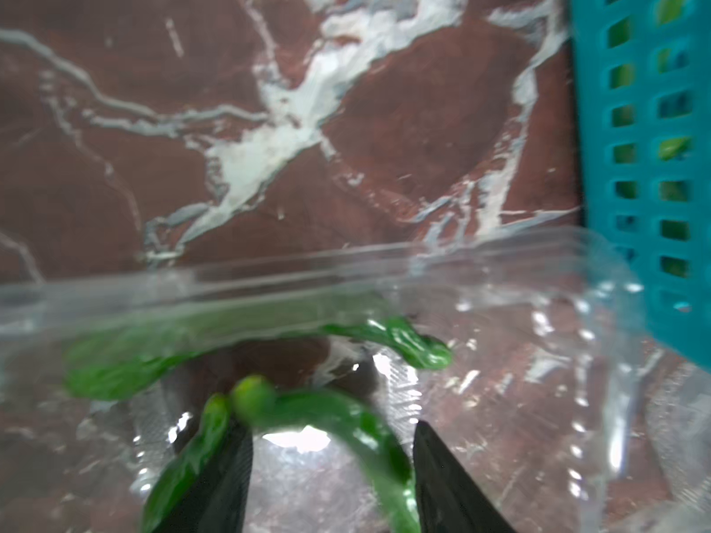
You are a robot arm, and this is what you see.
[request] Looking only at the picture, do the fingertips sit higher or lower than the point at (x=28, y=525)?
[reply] higher
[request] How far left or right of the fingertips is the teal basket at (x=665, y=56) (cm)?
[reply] 9.1 centimetres right
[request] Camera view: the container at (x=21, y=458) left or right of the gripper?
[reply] left
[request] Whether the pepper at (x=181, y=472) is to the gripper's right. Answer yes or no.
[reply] no
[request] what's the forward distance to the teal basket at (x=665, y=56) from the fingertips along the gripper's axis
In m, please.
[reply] approx. 0.034 metres
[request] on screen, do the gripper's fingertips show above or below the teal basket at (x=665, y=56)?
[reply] below
